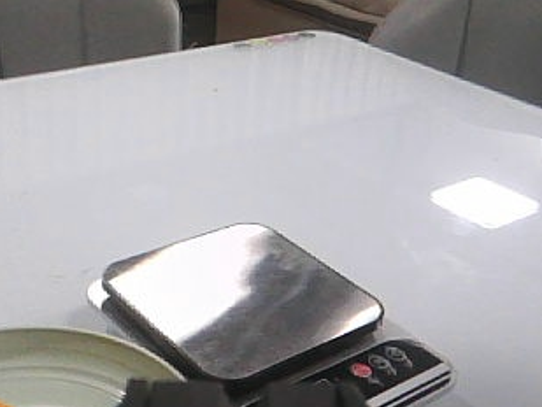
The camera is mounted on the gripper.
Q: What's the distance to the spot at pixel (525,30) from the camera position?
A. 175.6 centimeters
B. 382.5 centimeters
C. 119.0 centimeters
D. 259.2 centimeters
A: C
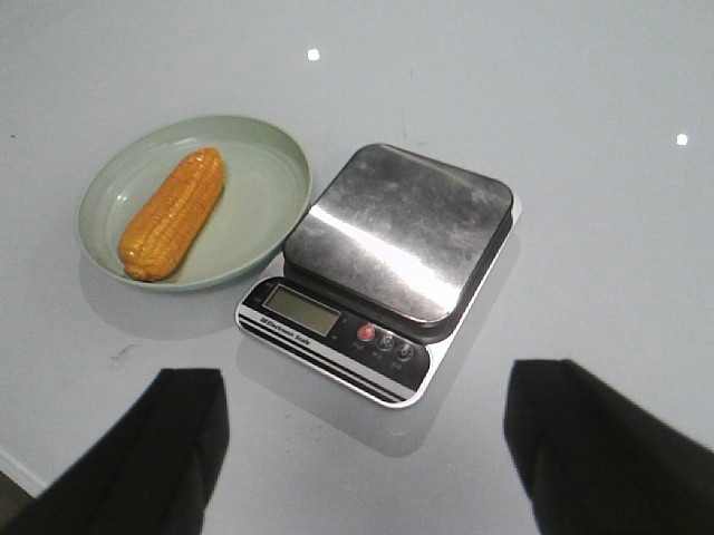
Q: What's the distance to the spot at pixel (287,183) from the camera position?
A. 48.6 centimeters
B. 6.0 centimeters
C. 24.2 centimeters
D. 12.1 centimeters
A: A
